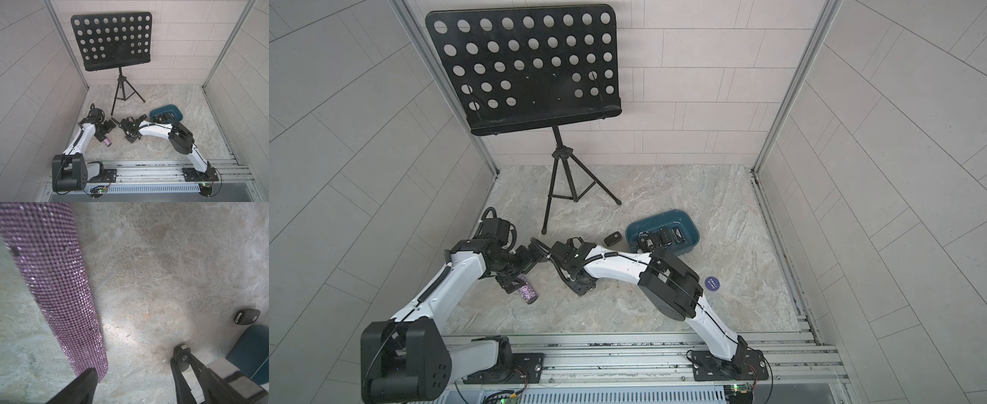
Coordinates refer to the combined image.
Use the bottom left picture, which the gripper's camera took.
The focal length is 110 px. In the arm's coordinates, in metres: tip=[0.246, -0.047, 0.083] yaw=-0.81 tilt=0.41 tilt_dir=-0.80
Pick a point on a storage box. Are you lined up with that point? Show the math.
Storage box: pixel (265, 355)
Going straight down, the gripper lands at: (128, 324)
Offset right in the image ≈ 0.275 m
Offset up in the image ≈ -0.109 m
Image right, in the arm's axes = (cos(yaw), sin(yaw)) = (cos(-0.81), sin(-0.81)) = (0.689, -0.724)
Image up, in the arm's axes = (-sin(yaw), cos(yaw)) = (0.724, 0.689)
Move = offset right × image right + offset up × image up = 0.275 × (0.689, -0.724) + (-0.109) × (0.724, 0.689) = (0.111, -0.274) m
Goal = tip + move = (0.246, -0.047) + (0.111, -0.274) = (0.357, -0.321) m
Length of the move = √(0.111² + (-0.274)²) = 0.296 m
Lined up (within 0.02 m)? 0.296 ≥ 0.02, so no
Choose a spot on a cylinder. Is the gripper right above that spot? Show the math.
Cylinder: pixel (53, 280)
Going straight down, the gripper lands at: (128, 324)
Offset right in the image ≈ -0.054 m
Offset up in the image ≈ 0.069 m
Image right, in the arm's axes = (cos(yaw), sin(yaw)) = (cos(-0.81), sin(-0.81)) = (0.689, -0.724)
Image up, in the arm's axes = (-sin(yaw), cos(yaw)) = (0.724, 0.689)
Move = offset right × image right + offset up × image up = -0.054 × (0.689, -0.724) + 0.069 × (0.724, 0.689) = (0.013, 0.087) m
Goal = tip + move = (0.246, -0.047) + (0.013, 0.087) = (0.259, 0.040) m
Length of the move = √(0.013² + 0.087²) = 0.088 m
Lined up (within 0.02 m)? 0.088 ≥ 0.02, so no
